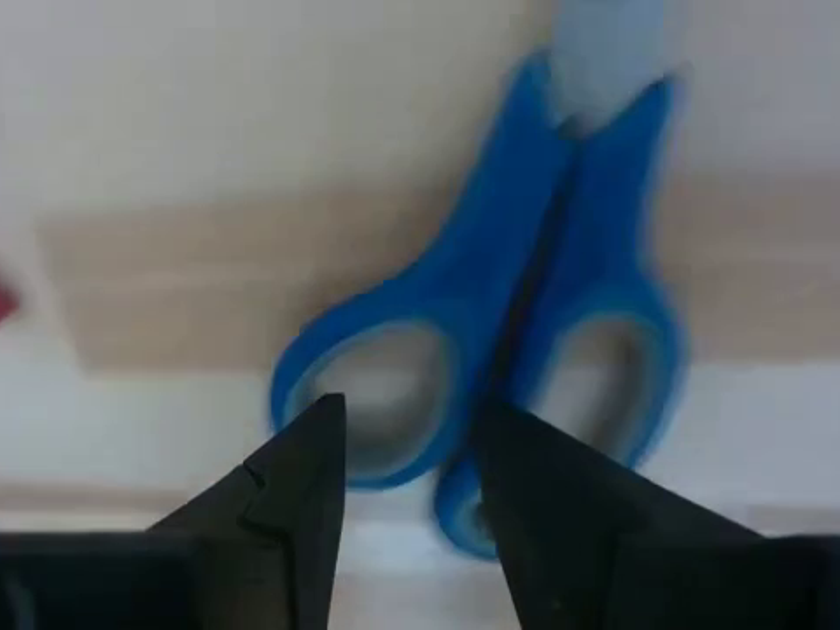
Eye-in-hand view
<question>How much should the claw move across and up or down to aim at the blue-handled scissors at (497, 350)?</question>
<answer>Right by 1.6 cm / up by 1.2 cm</answer>
